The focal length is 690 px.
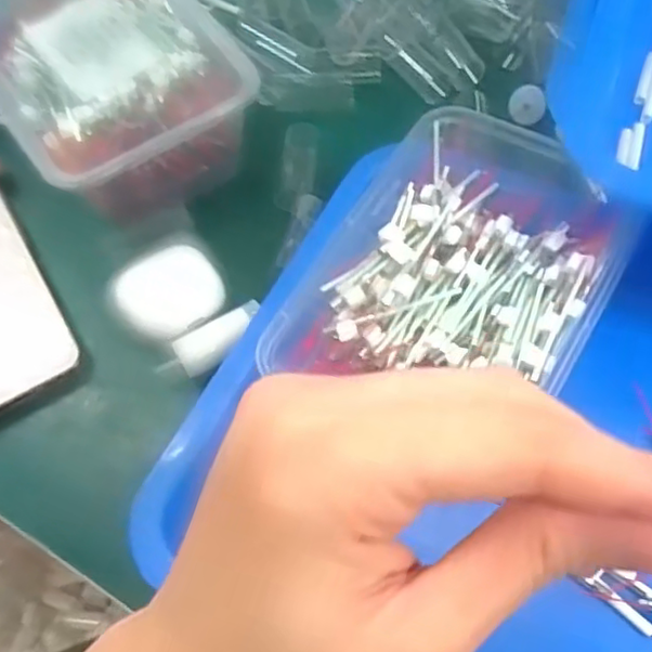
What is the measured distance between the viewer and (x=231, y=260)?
1.222ft

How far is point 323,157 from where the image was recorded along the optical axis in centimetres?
41.2

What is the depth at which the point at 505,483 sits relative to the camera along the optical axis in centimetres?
11.3

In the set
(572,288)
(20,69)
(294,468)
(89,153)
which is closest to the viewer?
(294,468)

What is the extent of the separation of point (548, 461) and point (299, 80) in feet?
1.254

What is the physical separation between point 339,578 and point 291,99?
1.248 ft

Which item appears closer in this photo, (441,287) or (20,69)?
(441,287)

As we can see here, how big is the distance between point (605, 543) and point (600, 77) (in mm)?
264

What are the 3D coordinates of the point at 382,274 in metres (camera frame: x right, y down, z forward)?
(0.027, -0.022, 0.316)

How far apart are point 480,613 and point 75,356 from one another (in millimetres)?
285

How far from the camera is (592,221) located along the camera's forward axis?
1.045 ft

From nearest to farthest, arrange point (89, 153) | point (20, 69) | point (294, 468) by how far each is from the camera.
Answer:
point (294, 468) → point (89, 153) → point (20, 69)

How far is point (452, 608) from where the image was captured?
0.120 metres

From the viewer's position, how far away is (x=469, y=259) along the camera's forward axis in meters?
0.313

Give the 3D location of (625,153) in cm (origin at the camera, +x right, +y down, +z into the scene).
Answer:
(13.0, -7.3, 30.0)

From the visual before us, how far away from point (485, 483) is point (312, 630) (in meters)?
0.038

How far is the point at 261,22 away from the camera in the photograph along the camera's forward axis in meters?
0.469

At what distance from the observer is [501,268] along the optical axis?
1.027ft

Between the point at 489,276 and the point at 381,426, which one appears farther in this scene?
the point at 489,276

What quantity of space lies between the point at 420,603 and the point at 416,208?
23.4 cm

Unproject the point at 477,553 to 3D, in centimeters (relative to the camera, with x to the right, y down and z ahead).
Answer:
(2.9, 4.3, 12.4)

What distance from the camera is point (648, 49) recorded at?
1.088 ft

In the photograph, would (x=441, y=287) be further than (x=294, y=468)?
Yes
